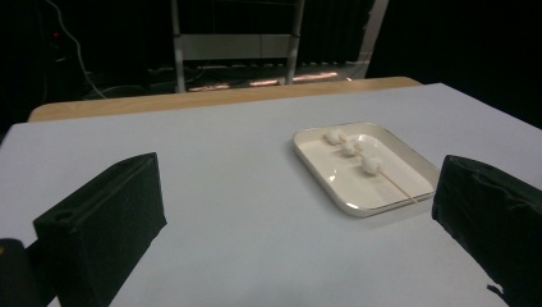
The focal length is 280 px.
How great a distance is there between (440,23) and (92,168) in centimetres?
120.0

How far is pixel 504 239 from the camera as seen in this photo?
0.064 m

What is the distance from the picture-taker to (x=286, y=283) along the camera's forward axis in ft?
0.727

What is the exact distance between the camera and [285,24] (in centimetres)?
201.4

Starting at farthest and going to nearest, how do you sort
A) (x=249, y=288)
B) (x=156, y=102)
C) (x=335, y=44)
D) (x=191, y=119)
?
(x=335, y=44)
(x=156, y=102)
(x=191, y=119)
(x=249, y=288)

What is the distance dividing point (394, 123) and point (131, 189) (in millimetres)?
464

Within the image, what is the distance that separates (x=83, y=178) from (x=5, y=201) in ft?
0.206

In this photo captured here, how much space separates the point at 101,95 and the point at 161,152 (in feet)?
5.072

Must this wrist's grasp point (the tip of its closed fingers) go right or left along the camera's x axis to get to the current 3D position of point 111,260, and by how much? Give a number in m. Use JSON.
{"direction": "left", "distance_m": 0.047}

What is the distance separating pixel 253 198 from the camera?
0.293m

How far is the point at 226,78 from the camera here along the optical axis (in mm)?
2097

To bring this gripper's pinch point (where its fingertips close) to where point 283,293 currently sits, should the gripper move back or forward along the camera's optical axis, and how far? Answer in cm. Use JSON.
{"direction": "forward", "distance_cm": 10.1}

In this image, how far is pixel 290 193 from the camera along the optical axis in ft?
1.002

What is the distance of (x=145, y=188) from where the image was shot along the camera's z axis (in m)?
0.079

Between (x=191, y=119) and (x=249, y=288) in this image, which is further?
(x=191, y=119)

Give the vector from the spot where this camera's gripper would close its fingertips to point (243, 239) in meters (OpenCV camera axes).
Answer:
(-0.035, 0.070, 0.137)

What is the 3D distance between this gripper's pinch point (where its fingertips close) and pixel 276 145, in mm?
264

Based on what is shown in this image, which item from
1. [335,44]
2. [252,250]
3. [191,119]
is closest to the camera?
[252,250]

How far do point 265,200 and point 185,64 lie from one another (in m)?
1.985

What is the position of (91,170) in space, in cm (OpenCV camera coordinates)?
(-19.7, 1.8, 30.2)

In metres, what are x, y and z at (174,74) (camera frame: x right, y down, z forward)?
(-0.692, -0.566, 1.981)

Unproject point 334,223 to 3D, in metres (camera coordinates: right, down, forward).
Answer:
(0.063, 0.069, 0.277)

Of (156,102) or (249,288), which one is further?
(156,102)

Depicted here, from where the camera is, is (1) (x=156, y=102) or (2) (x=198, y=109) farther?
(1) (x=156, y=102)

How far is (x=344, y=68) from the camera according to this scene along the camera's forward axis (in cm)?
262.7

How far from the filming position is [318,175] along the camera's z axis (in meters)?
0.306

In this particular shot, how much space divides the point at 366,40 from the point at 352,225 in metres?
2.716
